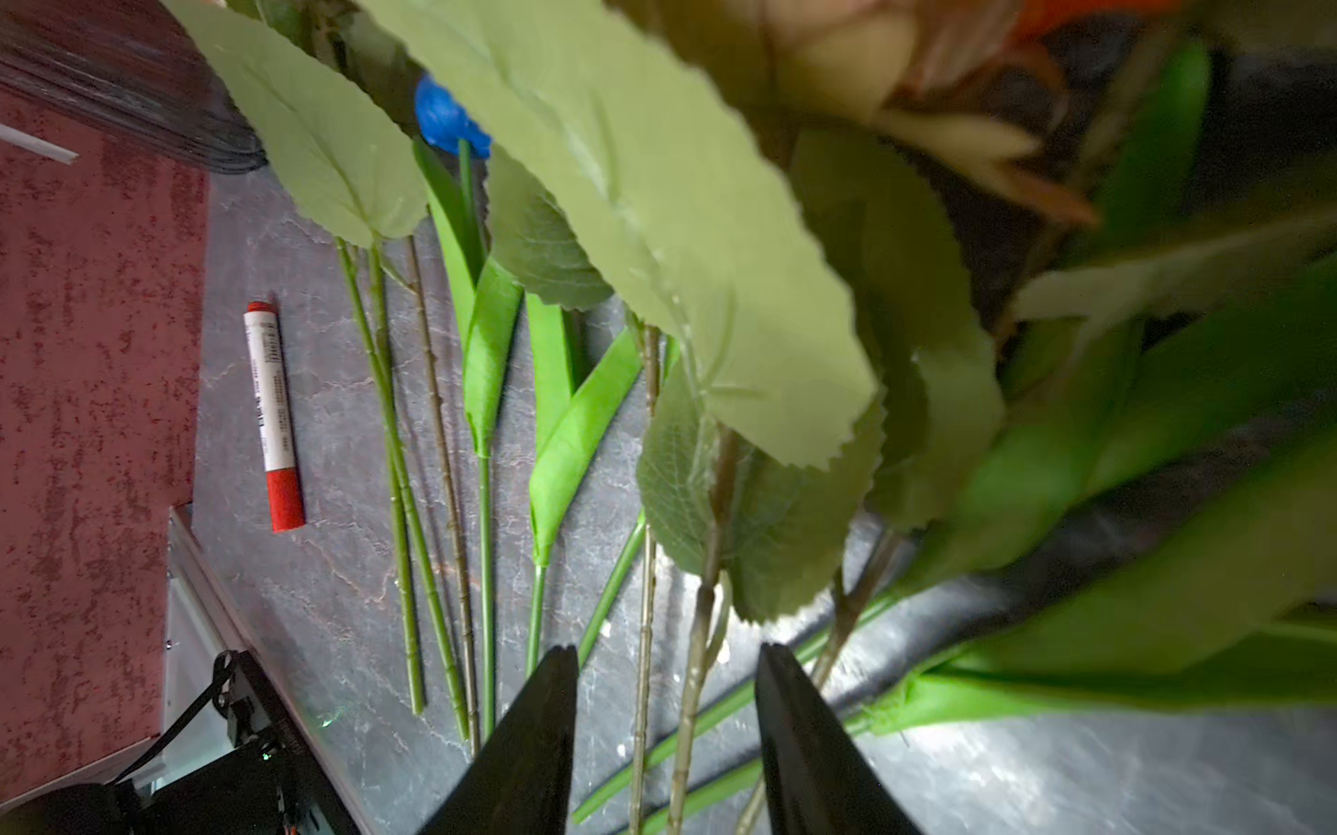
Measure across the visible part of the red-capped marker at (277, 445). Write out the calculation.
Physical size ≈ 14.4 cm
Opposite edges: (258, 301), (289, 529)
Apparent size = √((289 - 258)² + (529 - 301)²) = 230 px
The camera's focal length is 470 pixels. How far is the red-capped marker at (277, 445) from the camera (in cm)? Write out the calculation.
Depth = focal length × physical size / apparent size = 470 × 14.4 / 230 = 29.4 cm
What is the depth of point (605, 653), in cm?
18.0
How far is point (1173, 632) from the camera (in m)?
0.08
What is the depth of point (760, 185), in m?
0.04
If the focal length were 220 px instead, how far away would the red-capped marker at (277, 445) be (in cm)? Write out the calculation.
Depth = focal length × physical size / apparent size = 220 × 14.4 / 230 = 13.8 cm
